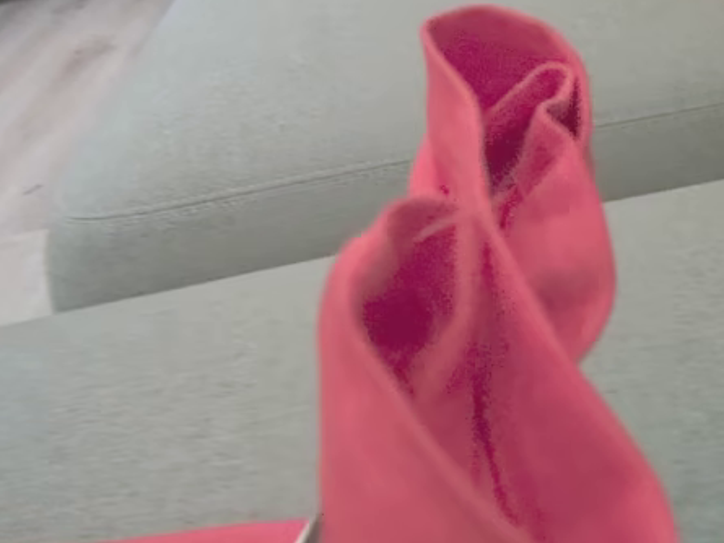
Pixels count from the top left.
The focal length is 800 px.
1. the depth at the spot at x=85, y=368?
a) 0.345 metres b) 0.842 metres c) 0.539 metres
a)
2. Give me the range from the camera to the spot at x=207, y=73.
a) 0.630 metres b) 1.578 metres c) 0.997 metres
a)
3. Give me the range from the camera to the spot at x=687, y=241.
a) 1.024 metres b) 0.320 metres c) 0.572 metres d) 1.832 metres
b)
4. How far off is the spot at x=674, y=28 from whoever took this picture?
a) 0.112 metres b) 0.244 metres c) 0.051 metres d) 0.535 metres
d)
5. Compare the depth of the spot at x=703, y=309 and the spot at x=231, y=119; which is closer to the camera?
a) the spot at x=703, y=309 b) the spot at x=231, y=119
a)
6. camera to the spot at x=695, y=452 distance pls
a) 0.368 metres b) 0.225 metres
b)
7. Estimate the real-world distance between the spot at x=687, y=241 and the spot at x=85, y=368.
a) 0.600 metres b) 0.390 metres c) 0.165 metres d) 0.254 metres
d)
